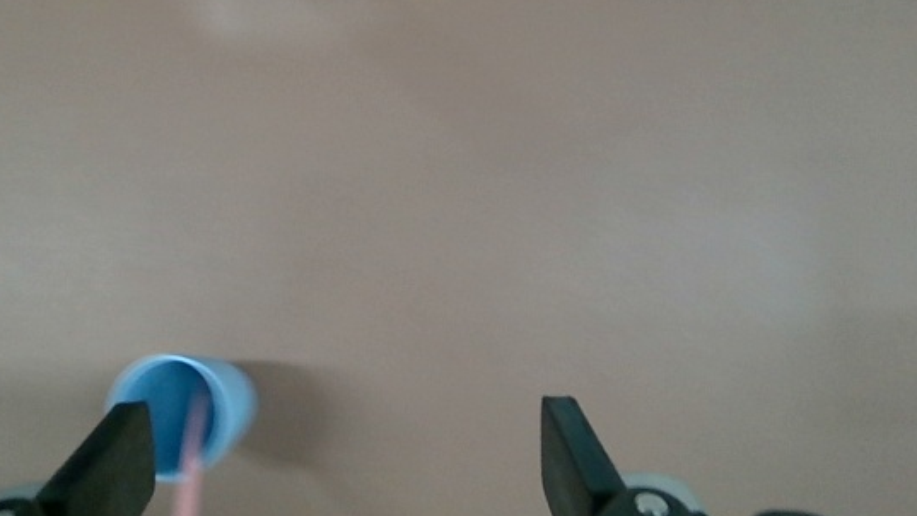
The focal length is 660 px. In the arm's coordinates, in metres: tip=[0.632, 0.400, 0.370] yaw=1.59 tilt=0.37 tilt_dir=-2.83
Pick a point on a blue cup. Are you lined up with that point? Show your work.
Blue cup: at (166, 381)
Spot straight below the gripper: (428, 355)
Offset right in the picture ~ -0.188 m
Offset up in the picture ~ -0.014 m
Picture right, in the arm's axes = (cos(yaw), sin(yaw)) = (cos(1.59), sin(1.59)) = (-0.019, 1.000)
Picture up, in the arm's axes = (-sin(yaw), cos(yaw)) = (-1.000, -0.019)
Move = offset right * picture right + offset up * picture up = -0.188 * (-0.019, 1.000) + (-0.014) * (-1.000, -0.019) = (0.018, -0.188) m
Goal = tip + move = (0.632, 0.400) + (0.018, -0.188) = (0.650, 0.212) m
Length of the move = sqrt(0.018**2 + (-0.188)**2) = 0.189 m
Lined up (within 0.02 m)? 0.189 >= 0.02, so no
